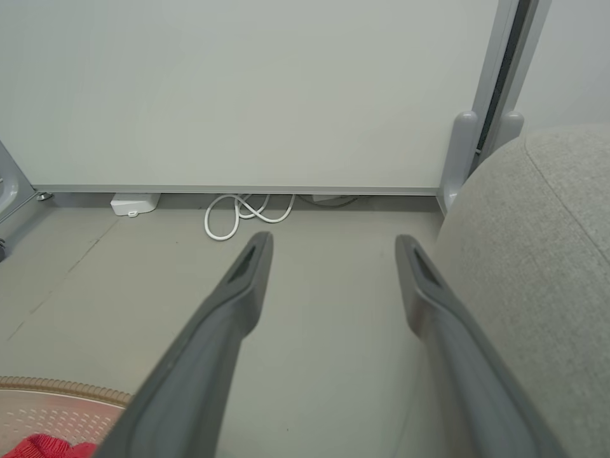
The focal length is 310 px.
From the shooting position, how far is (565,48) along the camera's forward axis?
0.427 m

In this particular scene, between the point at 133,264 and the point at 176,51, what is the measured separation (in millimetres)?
404

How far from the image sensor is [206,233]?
0.701 meters

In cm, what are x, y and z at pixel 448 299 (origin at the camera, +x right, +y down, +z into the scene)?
(3.5, 1.8, 7.4)

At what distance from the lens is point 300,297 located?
55.4 centimetres

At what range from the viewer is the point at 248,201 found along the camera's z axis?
2.532ft

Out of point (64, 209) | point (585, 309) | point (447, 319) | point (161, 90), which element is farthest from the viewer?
point (64, 209)

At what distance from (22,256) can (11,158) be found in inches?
8.65

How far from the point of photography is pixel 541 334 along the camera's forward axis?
6.16 inches

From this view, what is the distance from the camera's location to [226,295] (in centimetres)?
8.3

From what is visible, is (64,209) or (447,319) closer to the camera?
(447,319)

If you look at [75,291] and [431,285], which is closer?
[431,285]

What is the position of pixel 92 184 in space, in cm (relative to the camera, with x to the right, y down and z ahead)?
(-47.9, -10.0, 73.8)

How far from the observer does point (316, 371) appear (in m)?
0.453

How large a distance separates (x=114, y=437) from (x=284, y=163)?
60.7 centimetres

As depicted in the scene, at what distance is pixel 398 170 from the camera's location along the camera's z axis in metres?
0.613

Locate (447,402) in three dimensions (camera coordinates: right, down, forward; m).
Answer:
(0.030, 0.037, 0.063)

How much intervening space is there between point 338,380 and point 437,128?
0.457 m

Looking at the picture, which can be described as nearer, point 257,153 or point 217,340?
point 217,340

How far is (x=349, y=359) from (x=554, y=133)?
38.3cm

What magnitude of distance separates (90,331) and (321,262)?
1.332 ft

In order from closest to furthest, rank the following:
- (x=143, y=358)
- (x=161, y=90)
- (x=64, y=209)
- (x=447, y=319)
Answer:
(x=447, y=319) → (x=143, y=358) → (x=161, y=90) → (x=64, y=209)

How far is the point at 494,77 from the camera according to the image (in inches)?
18.77
